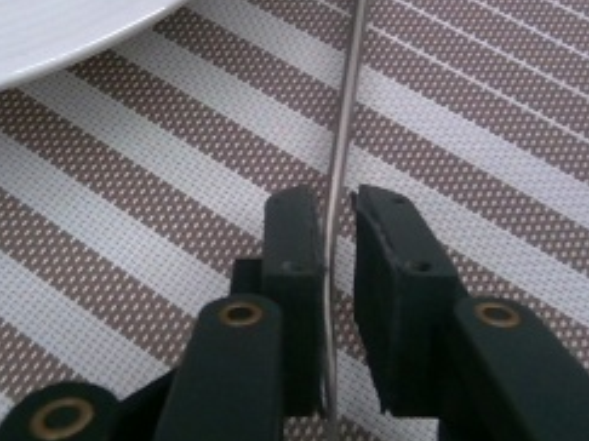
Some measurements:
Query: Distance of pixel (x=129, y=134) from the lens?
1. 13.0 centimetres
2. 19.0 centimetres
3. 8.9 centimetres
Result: 1.
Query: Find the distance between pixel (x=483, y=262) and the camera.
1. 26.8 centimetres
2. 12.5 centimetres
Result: 2.
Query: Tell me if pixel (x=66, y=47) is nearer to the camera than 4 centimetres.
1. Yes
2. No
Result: 2.
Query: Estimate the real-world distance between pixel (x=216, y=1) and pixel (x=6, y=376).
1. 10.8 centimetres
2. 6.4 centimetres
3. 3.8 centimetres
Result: 1.
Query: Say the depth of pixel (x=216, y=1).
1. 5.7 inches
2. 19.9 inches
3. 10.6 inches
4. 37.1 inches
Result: 1.
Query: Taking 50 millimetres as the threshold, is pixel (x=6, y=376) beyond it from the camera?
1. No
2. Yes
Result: 2.
